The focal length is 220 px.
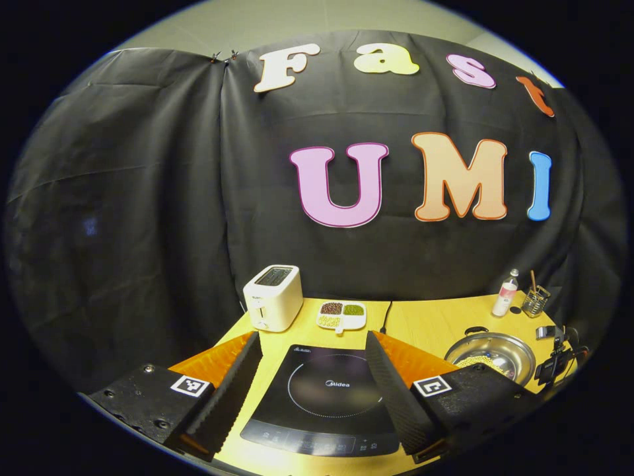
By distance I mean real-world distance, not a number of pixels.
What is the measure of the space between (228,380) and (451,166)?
665mm

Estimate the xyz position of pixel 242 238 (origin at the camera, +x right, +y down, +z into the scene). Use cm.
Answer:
(-26.3, 0.0, 71.5)

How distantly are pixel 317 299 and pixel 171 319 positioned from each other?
50.7cm

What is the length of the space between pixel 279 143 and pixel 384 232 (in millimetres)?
462

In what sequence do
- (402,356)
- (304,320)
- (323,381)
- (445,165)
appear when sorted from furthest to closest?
(304,320)
(445,165)
(323,381)
(402,356)

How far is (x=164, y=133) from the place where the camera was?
464 millimetres

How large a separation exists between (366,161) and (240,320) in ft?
2.165

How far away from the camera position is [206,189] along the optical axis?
2.108 feet

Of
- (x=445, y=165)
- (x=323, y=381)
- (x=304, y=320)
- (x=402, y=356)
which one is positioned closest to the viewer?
(x=402, y=356)

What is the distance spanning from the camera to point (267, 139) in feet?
2.037

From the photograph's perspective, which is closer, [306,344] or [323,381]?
[323,381]

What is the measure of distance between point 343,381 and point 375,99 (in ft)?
2.656

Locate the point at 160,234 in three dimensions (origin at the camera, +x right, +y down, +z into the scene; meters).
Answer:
(-0.461, -0.016, 0.499)

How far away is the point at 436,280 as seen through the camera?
0.612m

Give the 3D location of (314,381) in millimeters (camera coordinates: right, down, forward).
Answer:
(-3, 311, 316)

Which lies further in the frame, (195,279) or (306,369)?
(195,279)

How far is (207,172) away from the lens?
0.639 metres

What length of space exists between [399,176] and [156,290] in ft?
2.636

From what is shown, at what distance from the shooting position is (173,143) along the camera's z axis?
50.3 cm

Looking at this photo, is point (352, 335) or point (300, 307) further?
point (300, 307)

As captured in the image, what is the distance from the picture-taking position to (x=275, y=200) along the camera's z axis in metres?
0.667

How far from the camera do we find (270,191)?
0.662 m

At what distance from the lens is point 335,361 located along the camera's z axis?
369 mm
